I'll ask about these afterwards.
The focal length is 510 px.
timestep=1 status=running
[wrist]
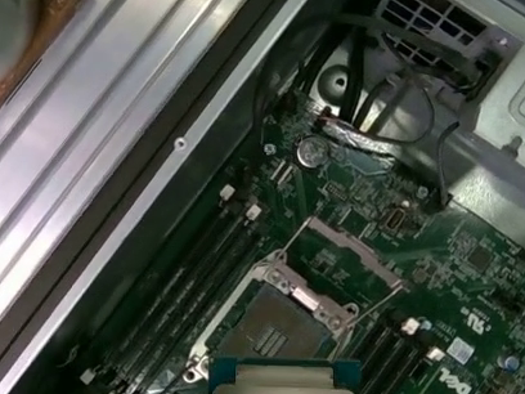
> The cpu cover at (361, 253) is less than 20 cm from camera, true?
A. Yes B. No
B
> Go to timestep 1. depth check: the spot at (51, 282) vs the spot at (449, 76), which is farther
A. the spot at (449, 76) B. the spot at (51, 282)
A
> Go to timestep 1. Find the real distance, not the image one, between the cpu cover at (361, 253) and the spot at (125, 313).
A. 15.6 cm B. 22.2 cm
A
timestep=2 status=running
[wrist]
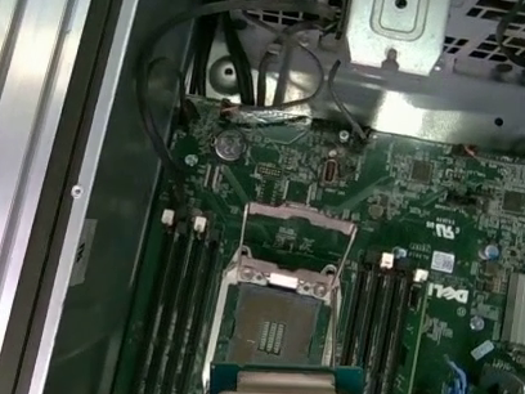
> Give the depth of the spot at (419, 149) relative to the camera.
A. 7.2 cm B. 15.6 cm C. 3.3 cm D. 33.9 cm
D
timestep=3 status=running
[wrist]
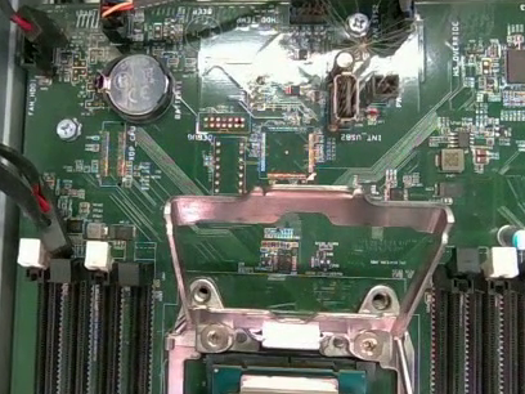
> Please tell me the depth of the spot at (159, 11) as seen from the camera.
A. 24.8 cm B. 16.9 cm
B
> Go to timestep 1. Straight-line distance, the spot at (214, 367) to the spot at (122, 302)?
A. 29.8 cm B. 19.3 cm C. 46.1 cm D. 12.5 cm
B
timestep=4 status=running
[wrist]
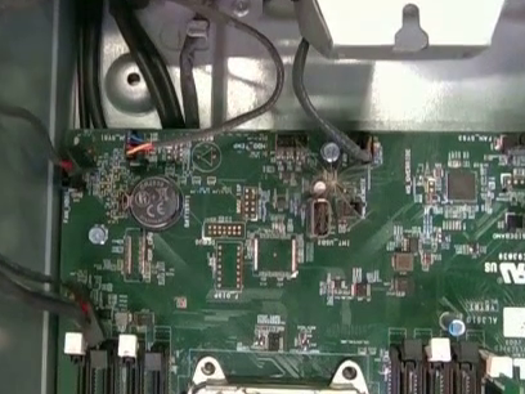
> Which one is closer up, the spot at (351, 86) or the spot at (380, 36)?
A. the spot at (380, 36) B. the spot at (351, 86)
A
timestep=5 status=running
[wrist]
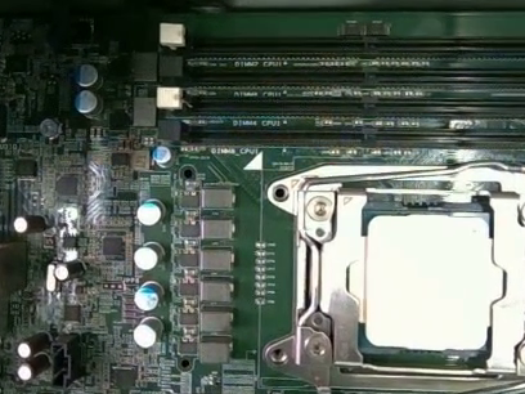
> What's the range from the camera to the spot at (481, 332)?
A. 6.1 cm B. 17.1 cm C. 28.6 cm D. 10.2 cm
B
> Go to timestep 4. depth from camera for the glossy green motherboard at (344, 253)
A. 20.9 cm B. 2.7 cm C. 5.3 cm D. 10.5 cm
A
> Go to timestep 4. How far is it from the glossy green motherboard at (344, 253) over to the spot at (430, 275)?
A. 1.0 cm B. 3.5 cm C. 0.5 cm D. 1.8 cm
B
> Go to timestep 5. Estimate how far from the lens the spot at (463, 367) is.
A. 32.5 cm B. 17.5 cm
B
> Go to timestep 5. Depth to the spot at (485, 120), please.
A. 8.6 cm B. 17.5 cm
B
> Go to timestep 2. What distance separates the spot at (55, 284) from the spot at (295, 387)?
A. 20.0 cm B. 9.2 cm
B
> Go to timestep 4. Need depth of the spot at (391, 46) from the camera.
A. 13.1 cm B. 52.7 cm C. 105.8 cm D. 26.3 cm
A
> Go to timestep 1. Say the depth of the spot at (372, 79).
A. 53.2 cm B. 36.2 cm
B
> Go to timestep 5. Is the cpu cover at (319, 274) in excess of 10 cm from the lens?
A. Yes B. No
A
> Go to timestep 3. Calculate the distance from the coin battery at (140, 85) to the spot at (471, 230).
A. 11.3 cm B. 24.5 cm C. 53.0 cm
A
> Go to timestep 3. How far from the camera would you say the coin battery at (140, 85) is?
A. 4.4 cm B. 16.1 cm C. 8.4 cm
B
